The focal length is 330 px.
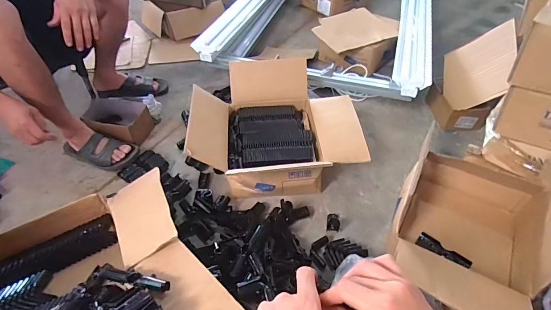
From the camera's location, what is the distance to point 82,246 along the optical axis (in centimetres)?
86.3

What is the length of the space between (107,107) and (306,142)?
772 millimetres

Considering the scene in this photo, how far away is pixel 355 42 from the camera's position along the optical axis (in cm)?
137.7

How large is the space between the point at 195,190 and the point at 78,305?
46.3cm

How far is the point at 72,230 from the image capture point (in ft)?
2.86

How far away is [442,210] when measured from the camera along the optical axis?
95.5cm

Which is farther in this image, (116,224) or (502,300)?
(116,224)

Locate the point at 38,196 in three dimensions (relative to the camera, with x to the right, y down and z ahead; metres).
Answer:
(-0.729, 0.127, 1.025)

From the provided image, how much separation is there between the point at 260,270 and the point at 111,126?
2.363ft

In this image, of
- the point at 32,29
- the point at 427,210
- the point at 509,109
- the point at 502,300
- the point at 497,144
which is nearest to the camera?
the point at 502,300

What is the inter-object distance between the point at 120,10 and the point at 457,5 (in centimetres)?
176.9

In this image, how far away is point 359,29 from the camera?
1.46m

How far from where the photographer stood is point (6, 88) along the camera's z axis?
0.92 m

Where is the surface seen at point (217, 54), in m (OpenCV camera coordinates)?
(-0.223, -0.390, 1.286)

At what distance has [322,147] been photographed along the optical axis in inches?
38.51

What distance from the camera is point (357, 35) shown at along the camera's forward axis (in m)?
1.43

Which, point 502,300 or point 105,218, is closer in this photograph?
point 502,300

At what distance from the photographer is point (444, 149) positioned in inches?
47.00

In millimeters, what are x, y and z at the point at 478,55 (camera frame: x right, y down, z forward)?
(700, -346, 1151)

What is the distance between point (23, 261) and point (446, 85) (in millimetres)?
1440

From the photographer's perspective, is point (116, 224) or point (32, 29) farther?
point (32, 29)

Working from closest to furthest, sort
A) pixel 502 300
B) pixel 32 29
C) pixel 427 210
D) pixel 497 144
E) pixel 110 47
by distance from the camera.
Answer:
pixel 502 300
pixel 497 144
pixel 427 210
pixel 32 29
pixel 110 47

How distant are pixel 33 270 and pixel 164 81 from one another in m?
0.86
